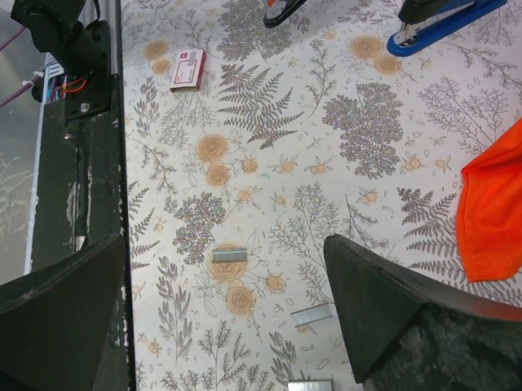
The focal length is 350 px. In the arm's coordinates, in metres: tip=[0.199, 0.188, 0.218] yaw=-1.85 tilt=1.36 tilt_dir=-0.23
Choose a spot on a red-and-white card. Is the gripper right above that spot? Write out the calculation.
Red-and-white card: at (187, 67)
Spot straight below the gripper: (276, 318)
Offset right in the image ≈ -0.102 m
Offset up in the image ≈ 0.336 m
Image right, in the arm's axes = (cos(yaw), sin(yaw)) = (cos(-1.85), sin(-1.85)) = (-0.276, -0.961)
Image up, in the arm's axes = (-sin(yaw), cos(yaw)) = (0.961, -0.276)
Move = offset right × image right + offset up × image up = -0.102 × (-0.276, -0.961) + 0.336 × (0.961, -0.276) = (0.351, 0.005) m
New position = tip + move = (0.199, 0.188) + (0.351, 0.005) = (0.550, 0.193) m
Distance to move = √(0.351² + 0.005²) = 0.351 m
Lined up (within 0.02 m)? 0.351 ≥ 0.02, so no
